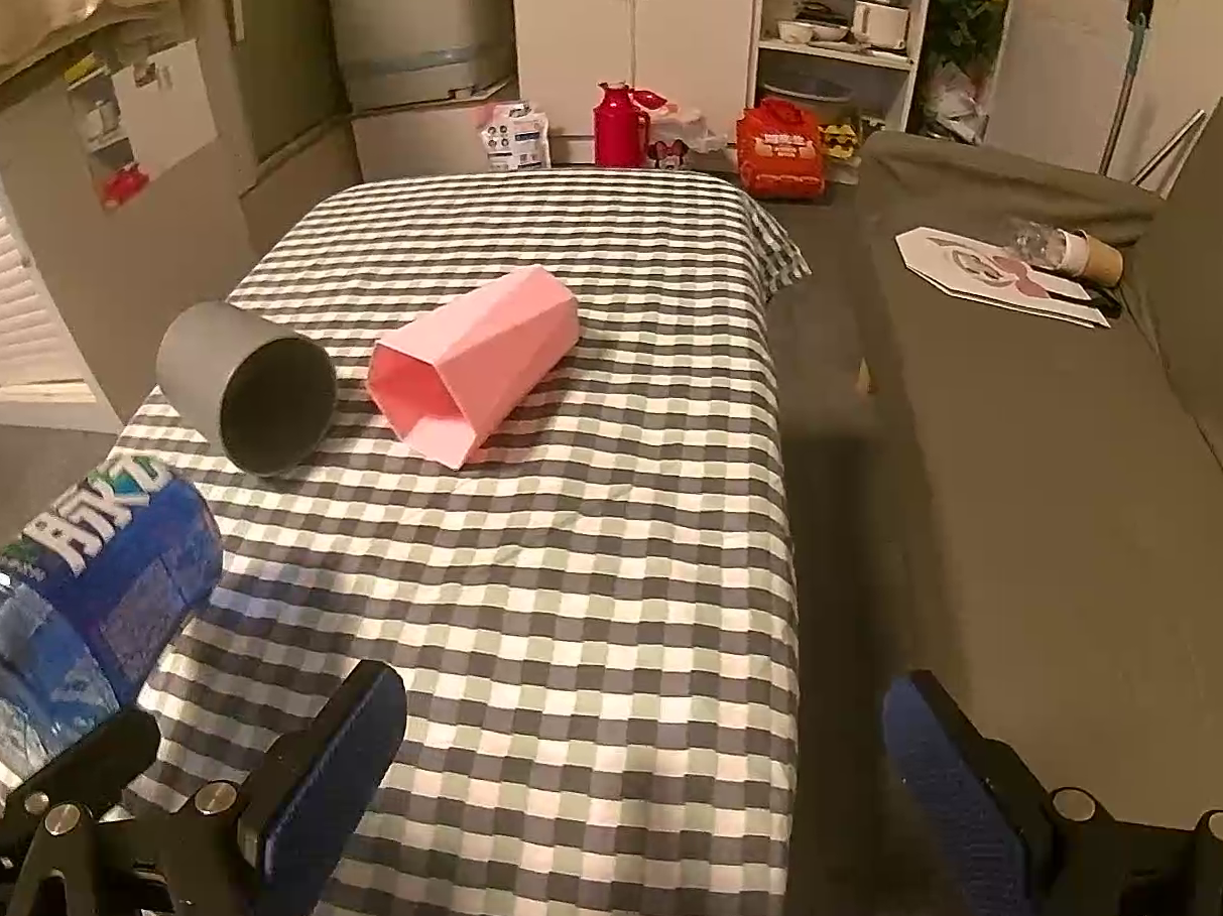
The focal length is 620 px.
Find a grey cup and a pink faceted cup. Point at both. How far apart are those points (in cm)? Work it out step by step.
Grey cup: pixel (251, 386), depth ≈ 26.6 cm
Pink faceted cup: pixel (476, 360), depth ≈ 24.9 cm
Gap in the image plane ≈ 13.0 cm
Depth gap = 26.6 - 24.9 = 1.7 cm
Total distance = sqrt(gap in the image plane^2 + depth gap^2) = sqrt(13.0^2 + 1.7^2) = 13.1 cm
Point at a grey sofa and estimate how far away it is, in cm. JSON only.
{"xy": [1149, 473], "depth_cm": 56.0}
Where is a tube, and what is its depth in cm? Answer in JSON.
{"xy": [1091, 259], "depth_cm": 77.6}
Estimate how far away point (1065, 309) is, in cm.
74.7
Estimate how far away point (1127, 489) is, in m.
0.544
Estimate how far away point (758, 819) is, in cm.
18.1
